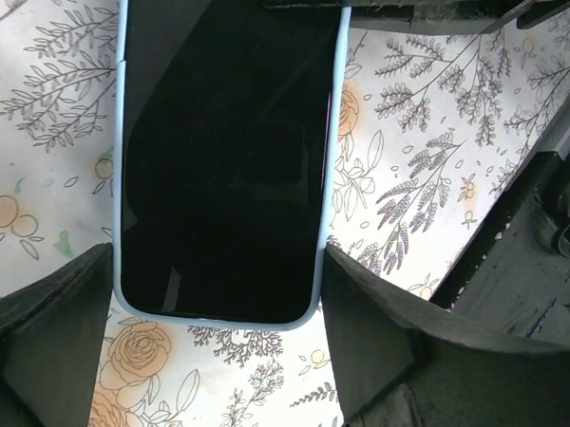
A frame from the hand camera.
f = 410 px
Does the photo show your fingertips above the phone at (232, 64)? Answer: No.
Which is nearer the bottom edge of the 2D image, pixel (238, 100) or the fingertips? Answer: The fingertips.
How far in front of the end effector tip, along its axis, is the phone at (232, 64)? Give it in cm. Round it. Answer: 4 cm.
